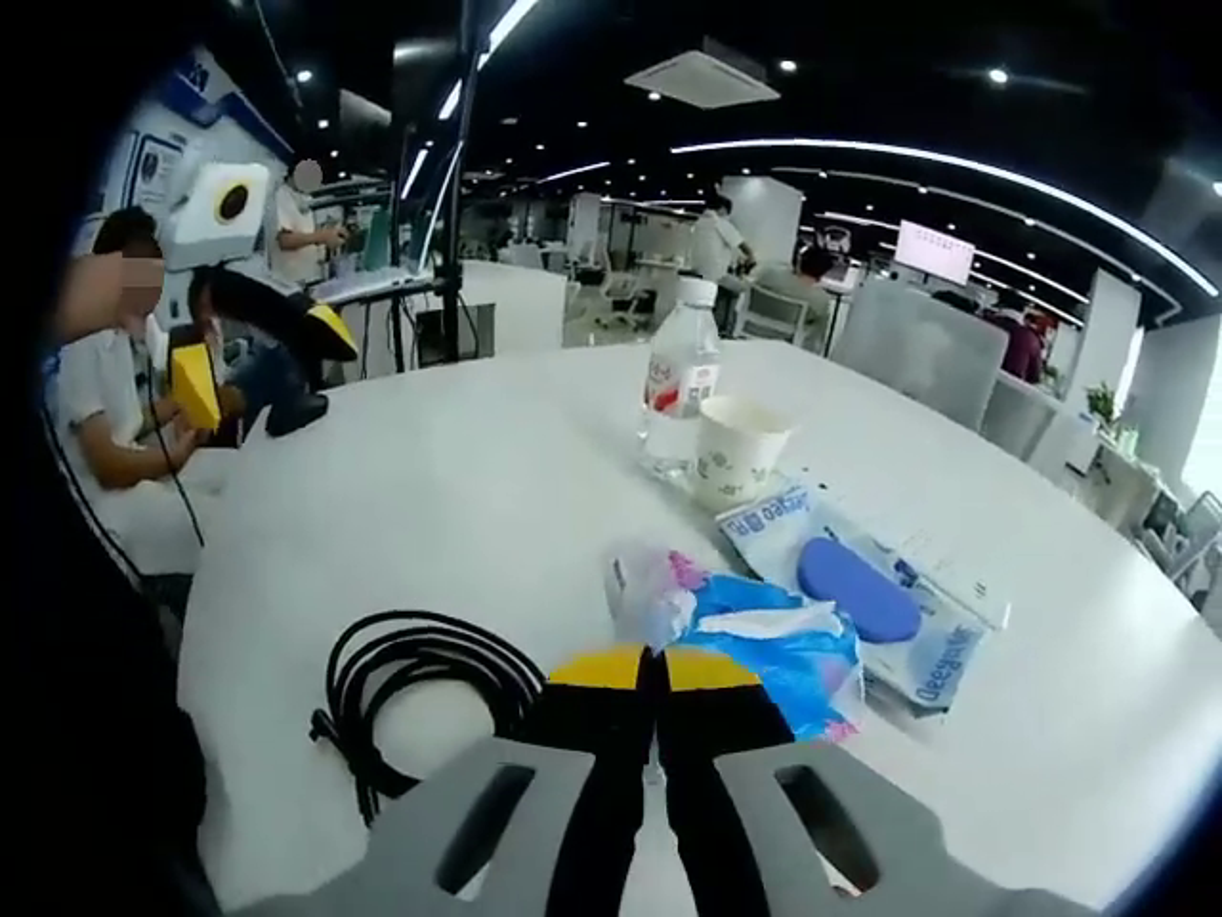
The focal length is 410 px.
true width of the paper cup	6 cm.
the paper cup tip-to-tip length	10 cm.
